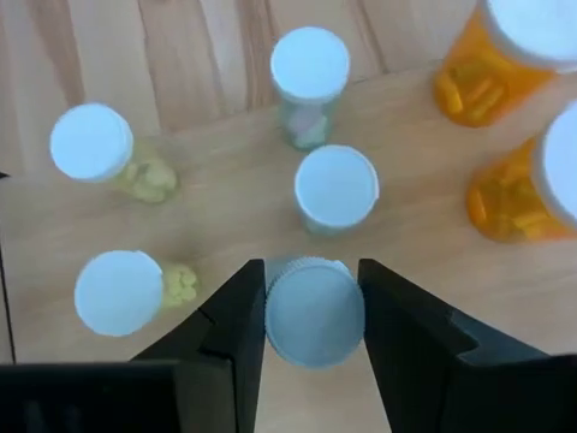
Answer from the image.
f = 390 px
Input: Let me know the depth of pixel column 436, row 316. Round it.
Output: 7 centimeters
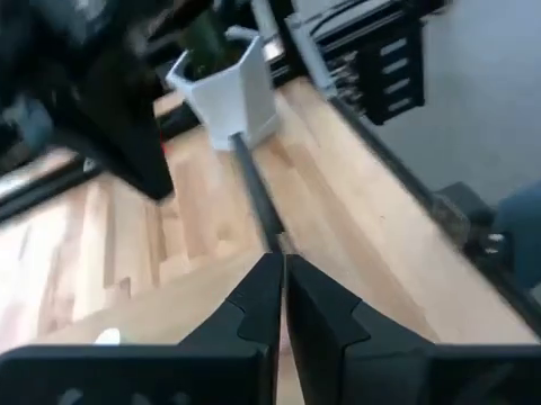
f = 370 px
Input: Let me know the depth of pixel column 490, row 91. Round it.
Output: 163 centimeters
